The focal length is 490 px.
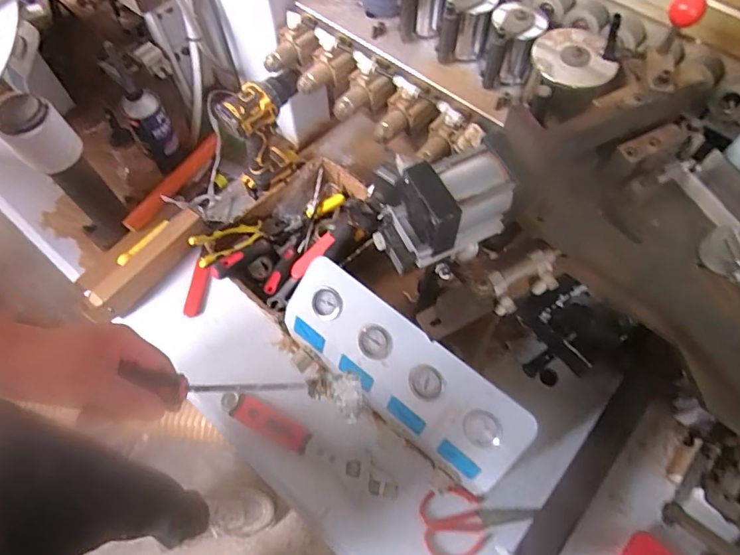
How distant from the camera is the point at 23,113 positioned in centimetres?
65.3

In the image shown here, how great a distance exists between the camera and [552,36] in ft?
1.939

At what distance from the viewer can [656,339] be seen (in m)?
0.718

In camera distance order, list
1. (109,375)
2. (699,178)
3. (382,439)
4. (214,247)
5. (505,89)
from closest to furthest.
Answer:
(109,375) < (699,178) < (505,89) < (382,439) < (214,247)

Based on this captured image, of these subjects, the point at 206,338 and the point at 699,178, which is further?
the point at 206,338

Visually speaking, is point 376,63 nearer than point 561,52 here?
No

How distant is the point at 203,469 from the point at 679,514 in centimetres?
104.2

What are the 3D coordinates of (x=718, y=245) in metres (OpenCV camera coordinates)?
(0.359, -0.033, 0.499)

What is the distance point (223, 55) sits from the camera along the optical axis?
0.911 meters

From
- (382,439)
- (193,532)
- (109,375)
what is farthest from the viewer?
(193,532)

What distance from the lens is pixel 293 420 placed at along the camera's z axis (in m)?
0.755

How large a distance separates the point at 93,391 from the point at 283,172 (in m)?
0.549

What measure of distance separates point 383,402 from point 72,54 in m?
1.062

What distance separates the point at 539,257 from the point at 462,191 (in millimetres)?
130

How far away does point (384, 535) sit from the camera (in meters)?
0.682

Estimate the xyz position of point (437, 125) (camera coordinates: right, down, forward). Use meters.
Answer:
(0.088, -0.199, 0.634)

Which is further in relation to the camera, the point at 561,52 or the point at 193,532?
the point at 193,532

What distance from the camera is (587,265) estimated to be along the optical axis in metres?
0.530

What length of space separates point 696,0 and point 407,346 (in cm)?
47.1

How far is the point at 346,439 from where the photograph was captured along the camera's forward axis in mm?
737

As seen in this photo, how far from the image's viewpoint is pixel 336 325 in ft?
2.238

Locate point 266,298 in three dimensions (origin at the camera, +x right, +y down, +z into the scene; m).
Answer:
(-0.169, 0.034, 0.794)

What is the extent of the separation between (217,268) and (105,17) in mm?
836
